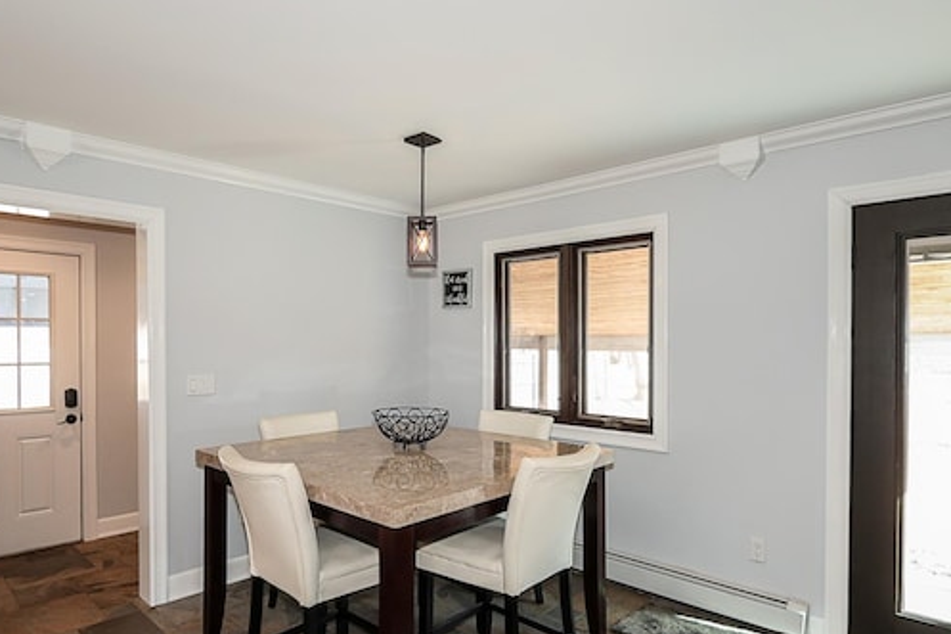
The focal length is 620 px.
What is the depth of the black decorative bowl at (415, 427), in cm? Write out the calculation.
Opposite edges: (372, 419), (449, 419)
Actual size ≈ 34.7 cm
Size in pixels = 449 - 372 = 77 px
Distance = focal length * actual size / size in pixels = 620 * 34.7 / 77 = 279.4 cm
